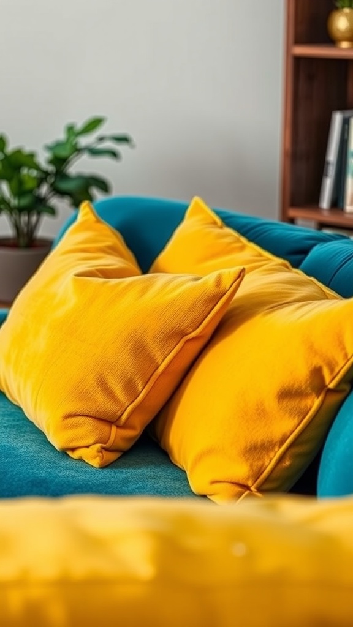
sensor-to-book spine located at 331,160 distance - 456 cm.
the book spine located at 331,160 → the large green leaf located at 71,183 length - 75 cm.
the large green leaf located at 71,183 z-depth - 482 cm.
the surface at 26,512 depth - 231 cm.
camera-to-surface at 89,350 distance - 336 cm.
